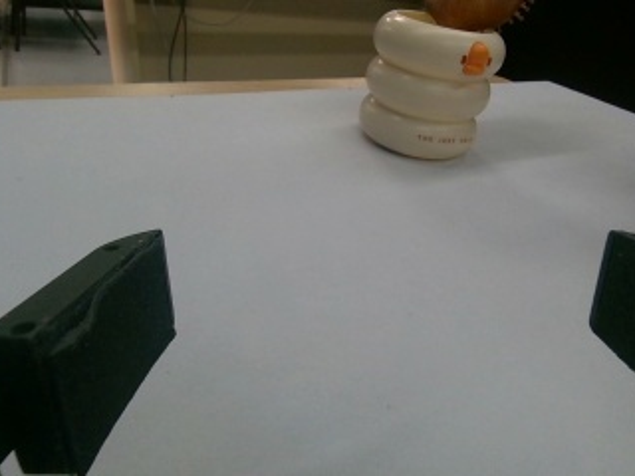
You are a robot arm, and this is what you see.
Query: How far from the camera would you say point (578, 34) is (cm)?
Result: 81.2
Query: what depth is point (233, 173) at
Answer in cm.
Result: 29.6
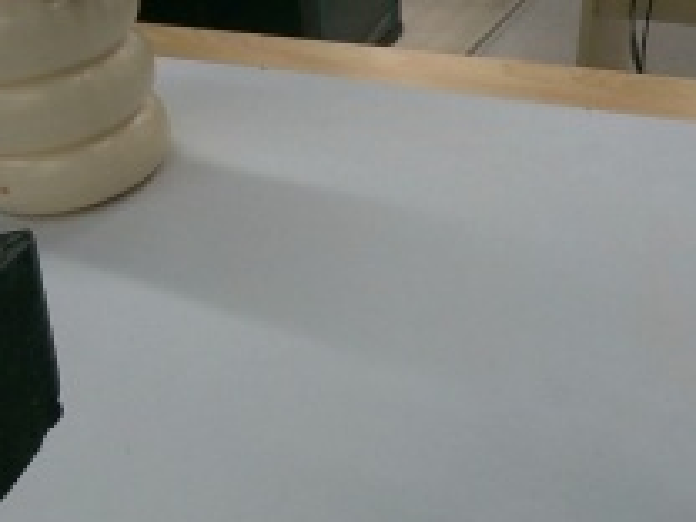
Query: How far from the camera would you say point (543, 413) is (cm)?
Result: 22.2
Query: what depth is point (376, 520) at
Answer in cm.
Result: 19.8
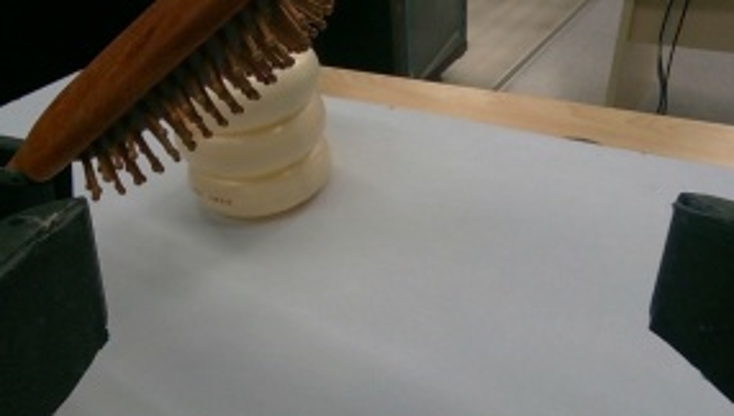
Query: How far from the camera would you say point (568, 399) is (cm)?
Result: 24.5
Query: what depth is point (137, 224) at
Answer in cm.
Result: 38.3
